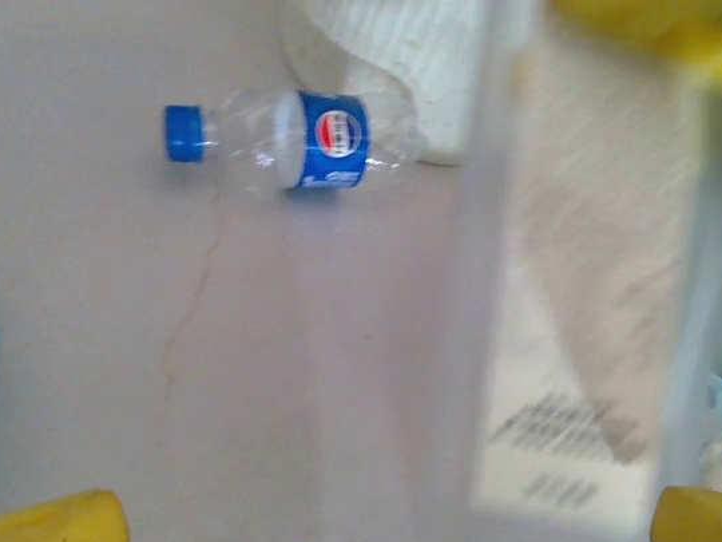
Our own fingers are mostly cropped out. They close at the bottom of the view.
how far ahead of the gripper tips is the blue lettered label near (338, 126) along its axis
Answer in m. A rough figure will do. 0.26
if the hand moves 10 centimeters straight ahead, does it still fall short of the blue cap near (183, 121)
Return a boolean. True
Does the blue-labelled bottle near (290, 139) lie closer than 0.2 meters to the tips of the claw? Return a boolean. False
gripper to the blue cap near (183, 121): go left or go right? left
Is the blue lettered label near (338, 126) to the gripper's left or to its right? left
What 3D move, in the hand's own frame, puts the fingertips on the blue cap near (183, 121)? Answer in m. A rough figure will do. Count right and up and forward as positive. -0.11, 0.05, 0.23
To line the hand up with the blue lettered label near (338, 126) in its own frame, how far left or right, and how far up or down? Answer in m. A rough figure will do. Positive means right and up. -0.03, 0.04
